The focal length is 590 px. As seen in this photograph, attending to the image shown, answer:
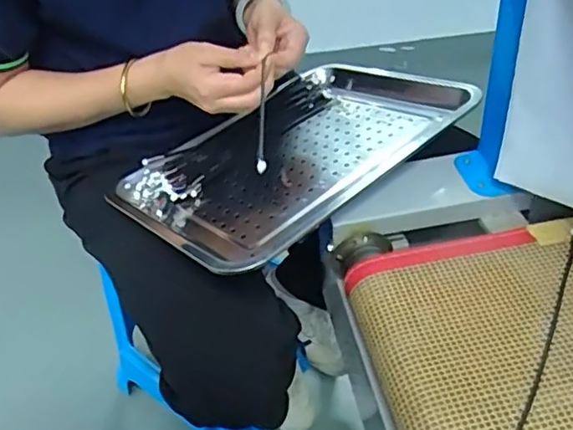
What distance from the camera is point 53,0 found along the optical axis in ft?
2.151

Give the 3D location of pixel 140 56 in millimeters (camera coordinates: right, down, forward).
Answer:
(-172, -187, 693)

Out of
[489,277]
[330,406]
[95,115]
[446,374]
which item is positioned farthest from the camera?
[330,406]

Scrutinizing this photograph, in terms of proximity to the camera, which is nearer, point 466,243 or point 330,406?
point 466,243

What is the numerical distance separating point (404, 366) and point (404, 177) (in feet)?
0.763

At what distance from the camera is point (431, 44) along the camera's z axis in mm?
2015

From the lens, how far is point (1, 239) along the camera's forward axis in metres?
2.242

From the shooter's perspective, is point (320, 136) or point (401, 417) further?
point (320, 136)

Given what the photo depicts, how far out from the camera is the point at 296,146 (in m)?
0.737

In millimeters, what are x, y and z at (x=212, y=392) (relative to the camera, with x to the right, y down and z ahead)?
(-76, 181, 599)

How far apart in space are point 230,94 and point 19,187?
1866 mm

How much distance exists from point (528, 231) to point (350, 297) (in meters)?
0.187

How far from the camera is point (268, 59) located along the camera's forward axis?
642mm

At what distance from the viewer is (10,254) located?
2252 mm

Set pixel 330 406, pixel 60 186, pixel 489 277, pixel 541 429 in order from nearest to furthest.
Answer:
pixel 541 429, pixel 489 277, pixel 60 186, pixel 330 406

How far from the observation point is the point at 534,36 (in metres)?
0.556

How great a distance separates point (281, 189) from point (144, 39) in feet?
0.822

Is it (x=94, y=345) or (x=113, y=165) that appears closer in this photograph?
(x=113, y=165)

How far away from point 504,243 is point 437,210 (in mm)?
73

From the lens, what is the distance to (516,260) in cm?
55.0

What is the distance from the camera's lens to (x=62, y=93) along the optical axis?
2.322ft

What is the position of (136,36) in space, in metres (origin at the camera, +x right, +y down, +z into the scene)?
(-0.178, -0.213, 0.701)

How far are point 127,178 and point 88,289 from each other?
1.721m
